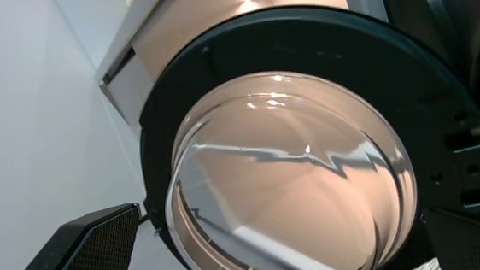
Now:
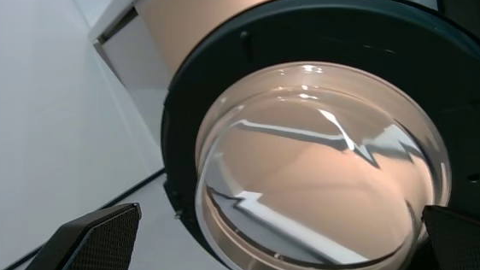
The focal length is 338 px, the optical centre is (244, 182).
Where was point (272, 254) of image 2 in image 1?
[246, 268]
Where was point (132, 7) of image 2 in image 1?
[130, 47]
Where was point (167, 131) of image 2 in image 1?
[144, 147]
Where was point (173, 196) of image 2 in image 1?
[153, 213]
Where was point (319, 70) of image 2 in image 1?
[277, 79]
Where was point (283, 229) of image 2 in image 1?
[257, 241]
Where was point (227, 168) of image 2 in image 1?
[198, 180]
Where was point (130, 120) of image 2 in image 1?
[132, 156]
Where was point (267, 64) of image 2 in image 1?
[230, 77]
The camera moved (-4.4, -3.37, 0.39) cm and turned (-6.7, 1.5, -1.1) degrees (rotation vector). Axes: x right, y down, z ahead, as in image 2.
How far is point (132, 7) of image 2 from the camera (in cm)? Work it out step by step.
Same point in image 1: (130, 47)
Lens distortion: small
Without the rotation = (130, 47) rotated by (6.7, -1.5, 1.1) degrees = (116, -5)
Parallax in x = 116 - 132 = -16 px
Pixels from centre = 116 - 244 = -128 px
Depth = (focal length · move right - pixels from centre · move ahead) / parallax = (338 · (-4.4) - (-128) · 0.39) / (-16) = (-1487.2 - (-49.92)) / (-16) = -1437.28 / (-16) = 89.8 cm
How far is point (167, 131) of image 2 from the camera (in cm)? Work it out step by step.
Same point in image 1: (144, 147)
Lens distortion: small
Without the rotation = (144, 147) rotated by (6.7, -1.5, 1.1) degrees = (133, 104)
Parallax in x = 133 - 167 = -34 px
Pixels from centre = 133 - 244 = -111 px
Depth = (focal length · move right - pixels from centre · move ahead) / parallax = (338 · (-4.4) - (-111) · 0.39) / (-34) = (-1487.2 - (-43.29)) / (-34) = -1443.91 / (-34) = 42.5 cm
